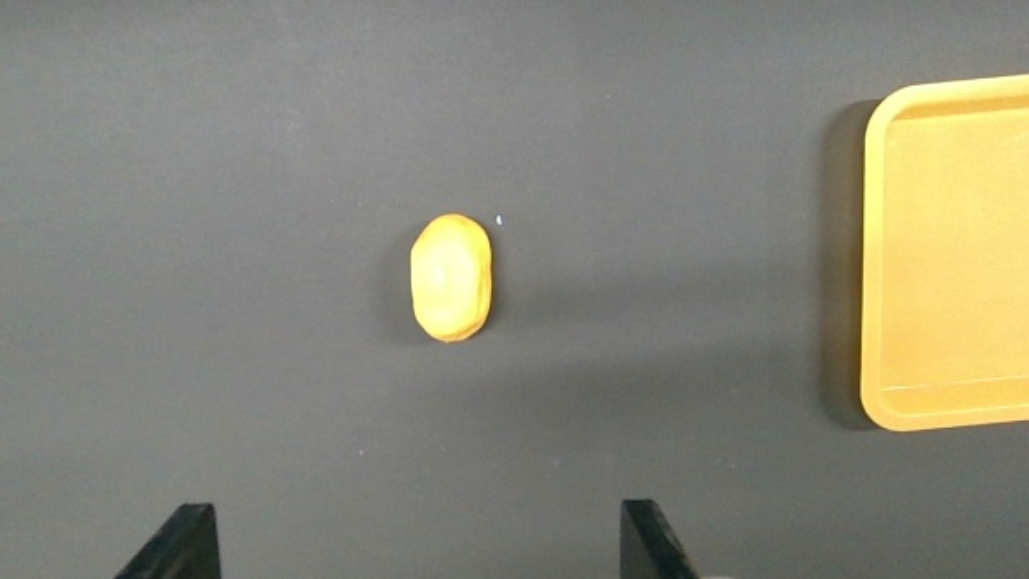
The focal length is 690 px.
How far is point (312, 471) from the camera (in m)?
0.57
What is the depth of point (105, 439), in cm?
56.0
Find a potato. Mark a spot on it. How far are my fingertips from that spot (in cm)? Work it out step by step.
Where the fingertips would meet: at (421, 546), depth ≈ 16.4 cm
Potato: at (454, 278), depth ≈ 48.9 cm
Forward = object depth - fingertip depth = 48.9 - 16.4 = 32.5 cm
Right of the fingertips ≈ 0.3 cm
Down from the fingertips ≈ -6.7 cm
Total distance = √(forward² + right² + down²) = √(32.5² + 0.3² + (-6.7)²) = 33.2 cm
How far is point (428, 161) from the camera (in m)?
0.52
